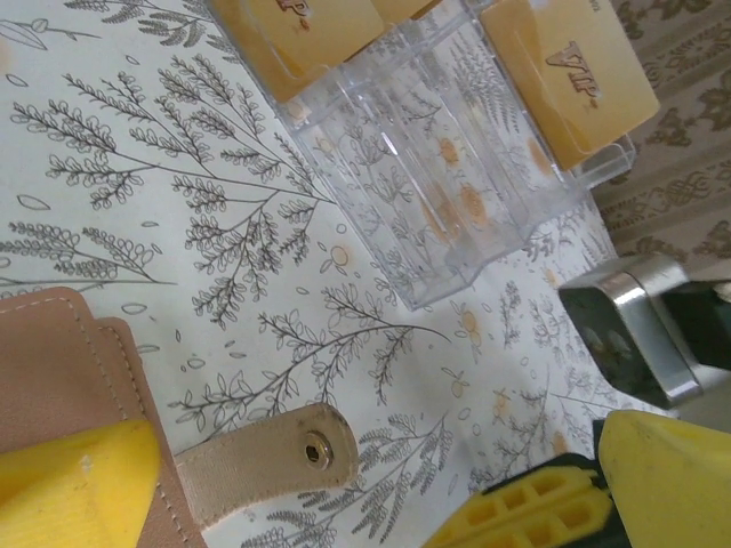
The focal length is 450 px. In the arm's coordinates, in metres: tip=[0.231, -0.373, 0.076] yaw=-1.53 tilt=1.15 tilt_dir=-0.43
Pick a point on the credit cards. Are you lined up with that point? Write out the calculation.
Credit cards: pixel (571, 69)
Spot straight below the gripper: (324, 446)
Offset right in the image ≈ 0.095 m
Offset up in the image ≈ 0.169 m
Image right, in the arm's axes = (cos(yaw), sin(yaw)) = (cos(-1.53), sin(-1.53)) = (0.041, -0.999)
Image up, in the arm's axes = (-sin(yaw), cos(yaw)) = (0.999, 0.041)
Move = offset right × image right + offset up × image up = 0.095 × (0.041, -0.999) + 0.169 × (0.999, 0.041) = (0.173, -0.088) m
New position = tip + move = (0.231, -0.373) + (0.173, -0.088) = (0.404, -0.461) m
Distance to move = √(0.173² + (-0.088)²) = 0.194 m
Lined up (within 0.02 m)? 0.194 ≥ 0.02, so no
